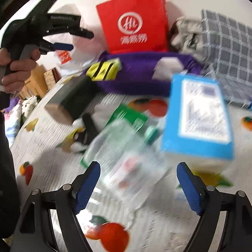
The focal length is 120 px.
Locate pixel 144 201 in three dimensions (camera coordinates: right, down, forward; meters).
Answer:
(0.022, 0.100, 0.134)

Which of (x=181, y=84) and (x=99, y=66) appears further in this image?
(x=99, y=66)

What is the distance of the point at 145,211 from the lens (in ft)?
0.409

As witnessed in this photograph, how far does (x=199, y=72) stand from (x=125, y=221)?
0.345 metres

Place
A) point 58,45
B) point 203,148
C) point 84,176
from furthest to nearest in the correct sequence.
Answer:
point 58,45
point 203,148
point 84,176

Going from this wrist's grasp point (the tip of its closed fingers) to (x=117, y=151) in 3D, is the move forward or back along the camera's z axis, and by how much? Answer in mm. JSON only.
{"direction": "forward", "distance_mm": 40}

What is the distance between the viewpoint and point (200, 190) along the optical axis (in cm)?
6.0

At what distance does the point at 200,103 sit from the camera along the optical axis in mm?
138

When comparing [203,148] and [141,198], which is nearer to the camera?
[203,148]

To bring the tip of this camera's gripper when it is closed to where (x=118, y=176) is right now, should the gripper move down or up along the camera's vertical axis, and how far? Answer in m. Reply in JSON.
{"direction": "down", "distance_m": 0.026}

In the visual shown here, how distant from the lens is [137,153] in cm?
17.1

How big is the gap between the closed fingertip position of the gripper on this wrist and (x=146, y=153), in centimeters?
5.1

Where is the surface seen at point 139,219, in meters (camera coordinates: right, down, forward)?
(0.014, 0.121, 0.120)

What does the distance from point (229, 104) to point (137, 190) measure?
0.257 m

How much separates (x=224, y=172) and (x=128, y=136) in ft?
0.530

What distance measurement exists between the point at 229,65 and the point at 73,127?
458 millimetres

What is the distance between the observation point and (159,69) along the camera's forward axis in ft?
0.878

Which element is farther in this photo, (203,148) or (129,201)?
(129,201)

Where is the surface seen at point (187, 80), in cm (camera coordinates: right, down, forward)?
(10.2, -7.9, 17.4)

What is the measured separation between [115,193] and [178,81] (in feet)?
0.660

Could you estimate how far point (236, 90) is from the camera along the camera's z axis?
7.23 inches

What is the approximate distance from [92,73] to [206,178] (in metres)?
0.386

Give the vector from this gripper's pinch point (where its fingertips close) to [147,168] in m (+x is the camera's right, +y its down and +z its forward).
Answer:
(0.015, 0.019, 0.036)

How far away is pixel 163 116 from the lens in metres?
0.215

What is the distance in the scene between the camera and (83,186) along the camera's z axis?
0.073 metres

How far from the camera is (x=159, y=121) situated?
0.691ft

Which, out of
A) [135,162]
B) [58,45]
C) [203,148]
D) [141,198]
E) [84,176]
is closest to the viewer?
[84,176]
